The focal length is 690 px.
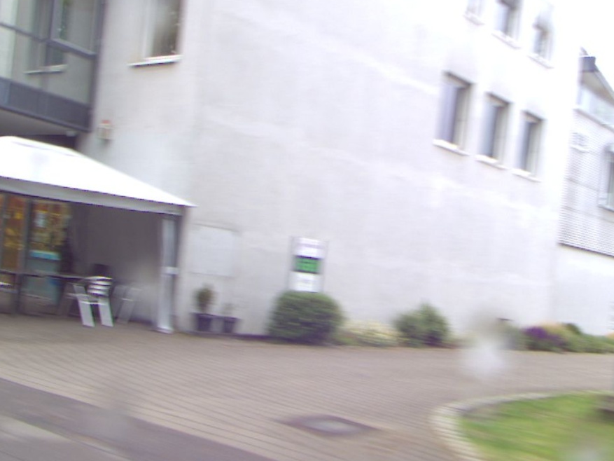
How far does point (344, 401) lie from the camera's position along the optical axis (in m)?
7.78

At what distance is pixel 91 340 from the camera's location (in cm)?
1026

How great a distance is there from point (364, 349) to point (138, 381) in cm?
626

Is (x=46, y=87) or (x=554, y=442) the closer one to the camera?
(x=554, y=442)

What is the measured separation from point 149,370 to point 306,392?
196 cm

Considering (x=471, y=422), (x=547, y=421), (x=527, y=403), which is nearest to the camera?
(x=471, y=422)

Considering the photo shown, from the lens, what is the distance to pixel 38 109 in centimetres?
1513

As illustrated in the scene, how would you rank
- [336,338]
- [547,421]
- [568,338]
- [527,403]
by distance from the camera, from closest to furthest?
[547,421], [527,403], [336,338], [568,338]

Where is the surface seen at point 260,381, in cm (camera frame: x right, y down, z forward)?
(-57, 182, 859)

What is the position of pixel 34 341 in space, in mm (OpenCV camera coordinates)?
(-3636, 1452, 9514)

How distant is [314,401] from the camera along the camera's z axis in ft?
25.0

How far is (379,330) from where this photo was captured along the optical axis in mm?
14244

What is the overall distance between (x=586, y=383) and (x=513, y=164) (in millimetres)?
7850

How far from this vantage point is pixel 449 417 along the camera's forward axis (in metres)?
7.27

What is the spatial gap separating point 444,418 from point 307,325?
18.0 feet

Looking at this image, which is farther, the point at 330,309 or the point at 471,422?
the point at 330,309

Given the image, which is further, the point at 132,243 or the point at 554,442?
the point at 132,243

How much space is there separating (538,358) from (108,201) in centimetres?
1113

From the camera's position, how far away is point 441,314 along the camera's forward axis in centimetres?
1728

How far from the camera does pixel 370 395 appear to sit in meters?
8.40

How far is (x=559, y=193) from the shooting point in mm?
20938

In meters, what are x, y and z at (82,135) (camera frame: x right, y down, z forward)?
(-4.38, -1.76, 14.22)

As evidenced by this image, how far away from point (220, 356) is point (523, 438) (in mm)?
4763
